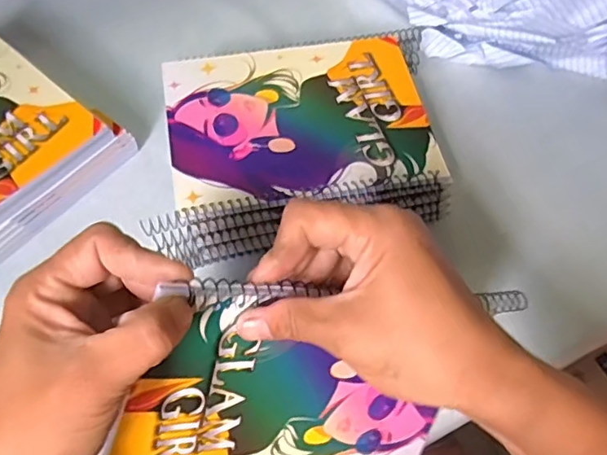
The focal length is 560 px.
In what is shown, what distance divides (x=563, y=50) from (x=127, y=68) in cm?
40.0

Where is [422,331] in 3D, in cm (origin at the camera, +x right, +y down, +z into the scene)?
(4.6, 4.0, 21.8)

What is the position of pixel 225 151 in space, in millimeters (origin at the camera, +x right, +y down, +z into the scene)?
(-58, -56, 409)

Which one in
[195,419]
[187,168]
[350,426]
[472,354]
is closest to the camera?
[472,354]

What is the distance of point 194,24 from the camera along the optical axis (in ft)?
1.816

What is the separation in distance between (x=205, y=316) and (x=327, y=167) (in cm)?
19.3

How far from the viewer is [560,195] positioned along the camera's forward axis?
47.2 cm

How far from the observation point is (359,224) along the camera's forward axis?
0.739 feet

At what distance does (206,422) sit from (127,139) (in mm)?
261

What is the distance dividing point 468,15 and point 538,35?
2.44 inches

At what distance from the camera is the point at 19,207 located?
0.402 meters

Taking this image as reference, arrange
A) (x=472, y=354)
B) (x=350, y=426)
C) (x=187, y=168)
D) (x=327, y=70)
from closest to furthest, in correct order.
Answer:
(x=472, y=354) → (x=350, y=426) → (x=187, y=168) → (x=327, y=70)

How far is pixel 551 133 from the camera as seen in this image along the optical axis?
506mm

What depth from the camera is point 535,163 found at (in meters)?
0.486

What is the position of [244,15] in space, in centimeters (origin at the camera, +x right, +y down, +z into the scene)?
(-6.1, -21.7, 56.6)

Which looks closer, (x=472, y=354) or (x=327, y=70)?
(x=472, y=354)

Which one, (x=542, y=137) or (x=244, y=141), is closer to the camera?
(x=244, y=141)

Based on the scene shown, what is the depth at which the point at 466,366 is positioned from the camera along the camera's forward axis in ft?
0.713

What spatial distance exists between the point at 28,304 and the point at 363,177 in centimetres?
24.6

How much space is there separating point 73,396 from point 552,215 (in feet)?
1.300

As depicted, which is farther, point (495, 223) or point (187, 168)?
point (495, 223)

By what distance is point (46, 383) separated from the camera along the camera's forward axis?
200 mm

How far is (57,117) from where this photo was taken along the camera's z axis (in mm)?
425
